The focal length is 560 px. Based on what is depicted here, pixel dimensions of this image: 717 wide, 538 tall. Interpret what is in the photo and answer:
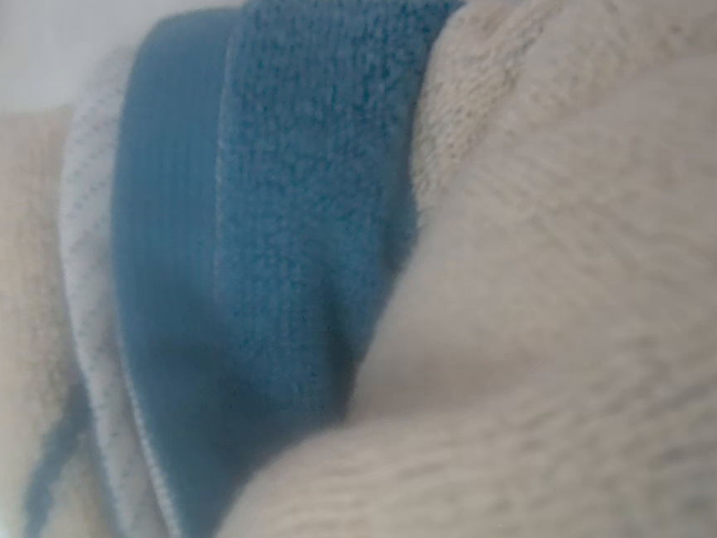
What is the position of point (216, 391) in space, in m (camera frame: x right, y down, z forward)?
(-0.020, 0.016, 0.075)

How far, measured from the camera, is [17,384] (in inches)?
2.77

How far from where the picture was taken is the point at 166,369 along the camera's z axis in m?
0.074

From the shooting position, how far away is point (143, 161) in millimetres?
82

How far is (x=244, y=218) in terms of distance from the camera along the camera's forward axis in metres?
0.082

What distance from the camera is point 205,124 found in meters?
0.085

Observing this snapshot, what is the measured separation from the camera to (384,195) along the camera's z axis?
88 mm

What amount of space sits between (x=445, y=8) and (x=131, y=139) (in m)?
0.051

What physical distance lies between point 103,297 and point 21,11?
0.321 feet

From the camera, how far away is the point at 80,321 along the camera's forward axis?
0.074 m

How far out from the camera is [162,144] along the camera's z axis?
0.083m

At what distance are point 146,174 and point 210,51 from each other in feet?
0.070

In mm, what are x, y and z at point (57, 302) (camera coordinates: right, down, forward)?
(-44, 4, 74)

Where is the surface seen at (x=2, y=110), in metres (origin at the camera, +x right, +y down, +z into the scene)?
(-0.091, -0.039, 0.131)

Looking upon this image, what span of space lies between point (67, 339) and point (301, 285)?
0.035 m

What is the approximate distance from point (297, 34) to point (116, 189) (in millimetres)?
36

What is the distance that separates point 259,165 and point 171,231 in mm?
16

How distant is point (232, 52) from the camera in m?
0.088
